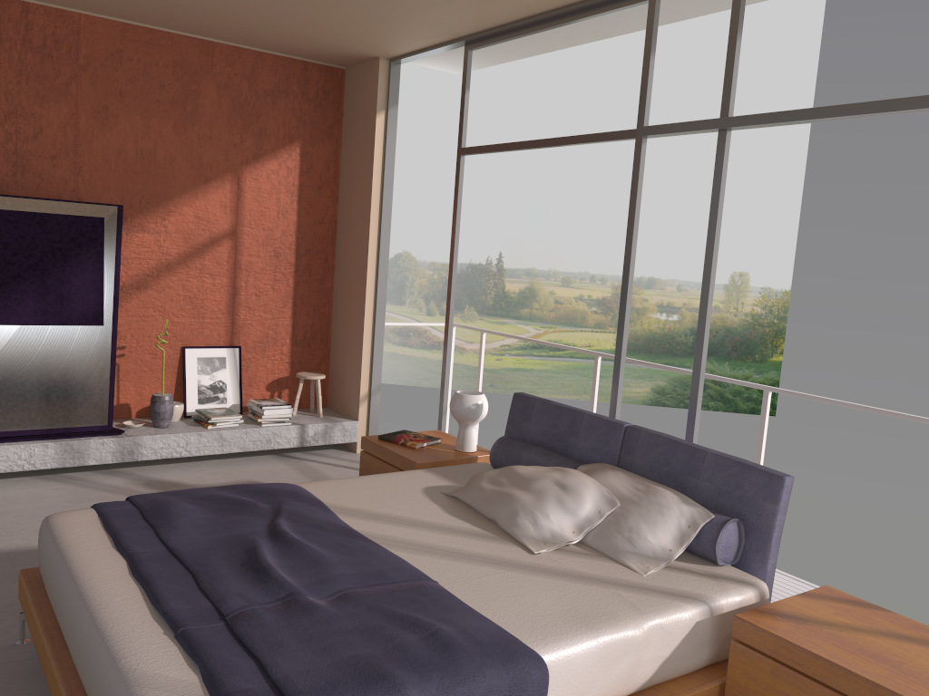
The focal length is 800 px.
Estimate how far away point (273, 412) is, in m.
6.323
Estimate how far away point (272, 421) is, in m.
6.335
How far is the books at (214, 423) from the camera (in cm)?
613.8
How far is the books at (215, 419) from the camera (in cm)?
612.5
